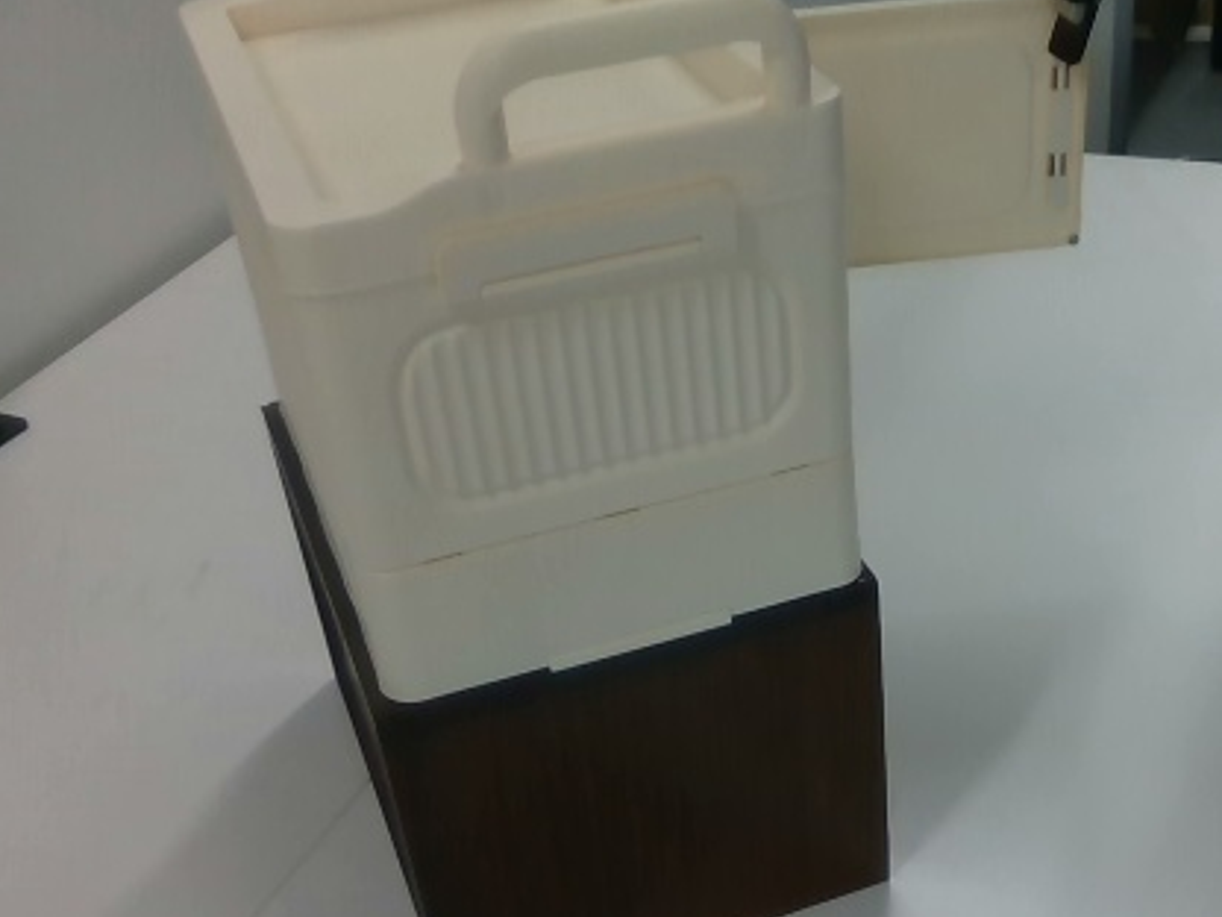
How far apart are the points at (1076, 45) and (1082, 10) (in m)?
0.021
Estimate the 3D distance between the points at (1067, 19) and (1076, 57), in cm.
2.3
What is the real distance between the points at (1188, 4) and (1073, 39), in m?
0.095
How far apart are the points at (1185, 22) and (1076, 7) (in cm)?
10.2
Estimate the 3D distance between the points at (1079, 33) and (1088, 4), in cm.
1.7
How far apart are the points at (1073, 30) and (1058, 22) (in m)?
0.010
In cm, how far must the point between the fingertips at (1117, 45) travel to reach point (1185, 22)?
4.7
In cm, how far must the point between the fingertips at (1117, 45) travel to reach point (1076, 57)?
5.0
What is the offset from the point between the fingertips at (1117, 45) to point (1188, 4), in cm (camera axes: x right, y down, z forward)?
4.3, -2.6, 0.4
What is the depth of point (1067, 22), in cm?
102.3
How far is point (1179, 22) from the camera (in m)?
1.084
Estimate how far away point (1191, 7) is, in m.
1.075
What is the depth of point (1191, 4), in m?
1.073
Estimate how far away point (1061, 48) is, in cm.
103.4
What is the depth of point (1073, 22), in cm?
102.0
